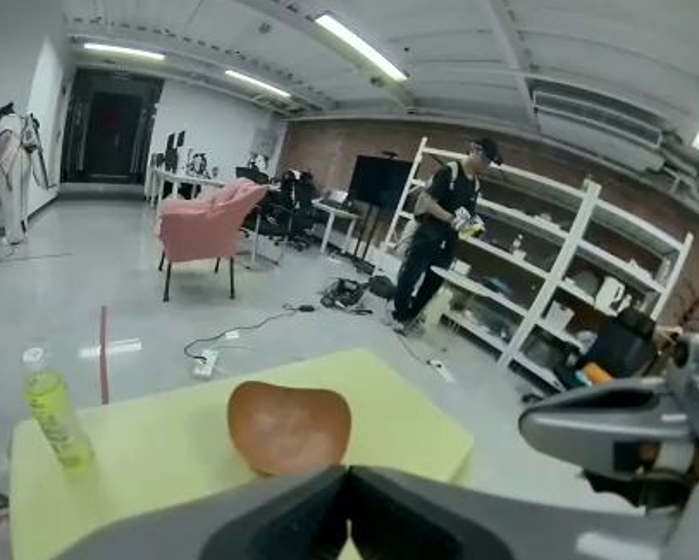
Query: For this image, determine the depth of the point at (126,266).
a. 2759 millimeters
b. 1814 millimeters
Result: b.
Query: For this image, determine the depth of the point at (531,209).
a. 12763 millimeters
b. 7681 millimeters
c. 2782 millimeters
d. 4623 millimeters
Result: c.
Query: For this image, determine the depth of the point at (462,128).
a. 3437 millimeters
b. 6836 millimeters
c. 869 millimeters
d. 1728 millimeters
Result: a.
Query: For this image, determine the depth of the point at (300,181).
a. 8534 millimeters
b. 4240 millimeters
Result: b.
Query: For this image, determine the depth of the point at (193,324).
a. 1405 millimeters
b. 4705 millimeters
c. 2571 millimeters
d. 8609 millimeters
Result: a.
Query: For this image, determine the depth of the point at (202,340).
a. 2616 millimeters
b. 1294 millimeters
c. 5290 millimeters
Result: b.
